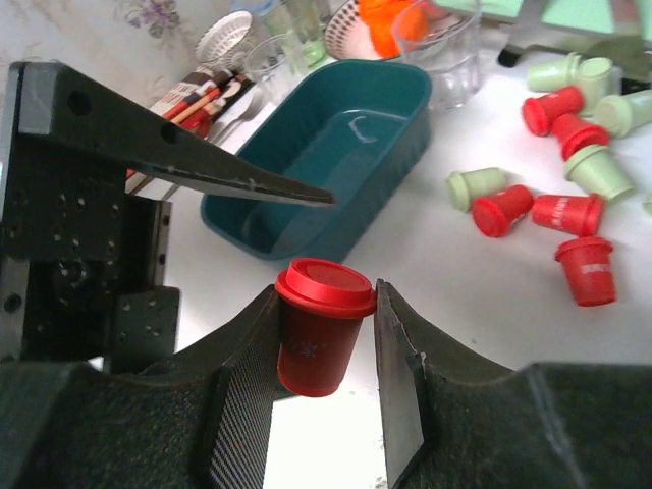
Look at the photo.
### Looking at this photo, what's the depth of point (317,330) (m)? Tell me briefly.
Its depth is about 0.130 m.

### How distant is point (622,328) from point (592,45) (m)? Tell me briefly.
Approximately 0.254 m.

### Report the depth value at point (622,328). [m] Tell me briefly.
Estimated at 0.260 m.

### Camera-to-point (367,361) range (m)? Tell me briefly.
Looks like 0.312 m.

